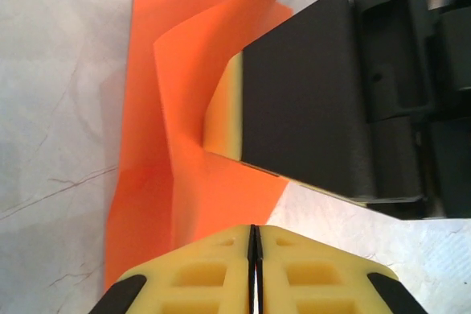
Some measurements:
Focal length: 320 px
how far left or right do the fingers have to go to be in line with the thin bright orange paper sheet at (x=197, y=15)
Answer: left by 2.4 centimetres
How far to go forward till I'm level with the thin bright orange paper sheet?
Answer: ~7.1 centimetres
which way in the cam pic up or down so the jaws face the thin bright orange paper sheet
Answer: up
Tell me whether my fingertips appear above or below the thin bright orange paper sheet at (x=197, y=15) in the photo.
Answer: below
